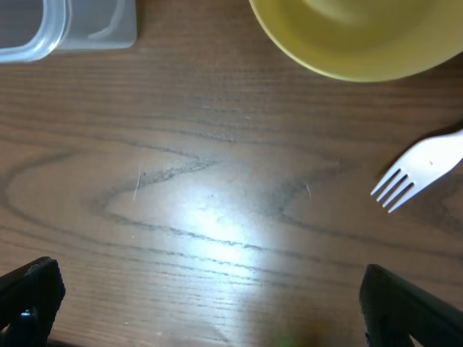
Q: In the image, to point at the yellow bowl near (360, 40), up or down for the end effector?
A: up
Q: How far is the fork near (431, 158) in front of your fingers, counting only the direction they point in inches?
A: 4.0 in
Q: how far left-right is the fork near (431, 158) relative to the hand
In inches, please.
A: right by 5.3 in
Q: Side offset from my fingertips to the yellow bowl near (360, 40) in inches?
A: right by 3.4 in
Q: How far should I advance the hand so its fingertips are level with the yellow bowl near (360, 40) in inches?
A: 4.8 in
